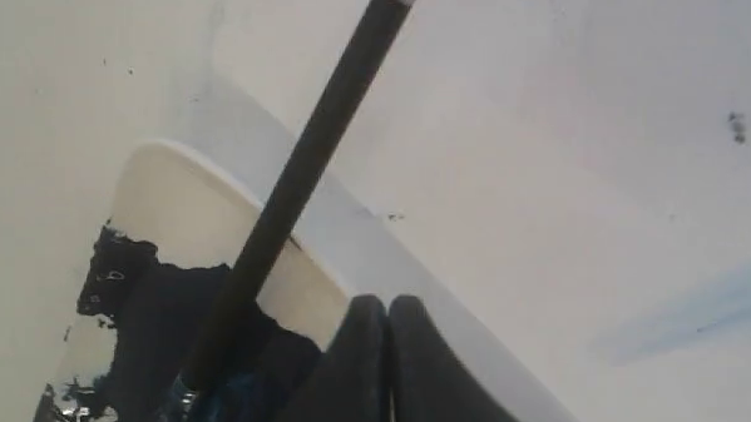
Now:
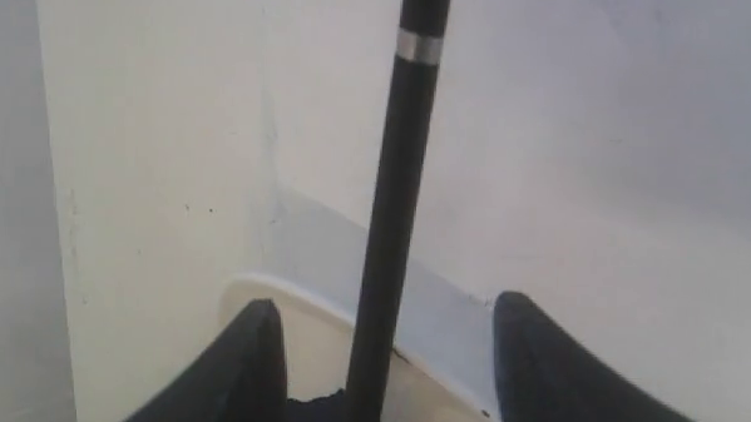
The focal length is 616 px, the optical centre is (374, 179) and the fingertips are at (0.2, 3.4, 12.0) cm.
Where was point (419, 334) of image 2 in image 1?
[314, 229]
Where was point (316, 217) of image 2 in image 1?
[244, 107]
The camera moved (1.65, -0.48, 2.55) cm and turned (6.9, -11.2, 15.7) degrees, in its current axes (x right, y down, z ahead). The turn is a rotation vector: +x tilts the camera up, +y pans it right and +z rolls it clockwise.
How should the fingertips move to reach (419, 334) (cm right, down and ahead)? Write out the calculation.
Match in image 1: (314, 229)
Lens distortion: small
With the camera's turn undone = (314, 229) rotated by (-6.9, 11.2, -15.7) degrees = (460, 302)
Parallax in x = 460 − 419 = 41 px
Pixels from centre = 460 − 374 = 86 px
Depth = (focal length × move right − pixels from centre × move ahead) ÷ parallax = (616 × 1.65 − 86 × 2.55) ÷ 41 = (1016.4 − 219.3) ÷ 41 = 797.1 ÷ 41 = 19.4 cm
Right of the camera = (x − centre x) × depth ÷ focal length = (419 − 374) × 19.4 ÷ 616 = 1.4 cm
Down from the camera = (y − centre y) × depth ÷ focal length = (334 − 179) × 19.4 ÷ 616 = 4.9 cm
Offset = (right, down, depth) − fingertips = (1.4, 4.9, 19.4) − (0.2, 3.4, 12.0) = (1.2, 1.5, 7.4) cm
Between the fingers? no
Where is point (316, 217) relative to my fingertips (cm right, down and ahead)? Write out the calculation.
Match in image 1: (244, 107)
Lens distortion: small
With the camera's turn undone = (244, 107) rotated by (-6.9, 11.2, -15.7) degrees = (361, 202)
Parallax in x = 361 − 316 = 45 px
Pixels from centre = 361 − 374 = -13 px
Depth = (focal length × move right − pixels from centre × move ahead) ÷ parallax = (616 × 1.65 − (-13) × 2.55) ÷ 45 = (1016.4 − (-33.15)) ÷ 45 = 1049.55 ÷ 45 = 23.3 cm
Right of the camera = (x − centre x) × depth ÷ focal length = (316 − 374) × 23.3 ÷ 616 = -2.2 cm
Down from the camera = (y − centre y) × depth ÷ focal length = (217 − 179) × 23.3 ÷ 616 = 1.4 cm
Offset = (right, down, depth) − fingertips = (-2.2, 1.4, 23.3) − (0.2, 3.4, 12.0) = (-2.4, -2.0, 11.3) cm
Between the fingers? no
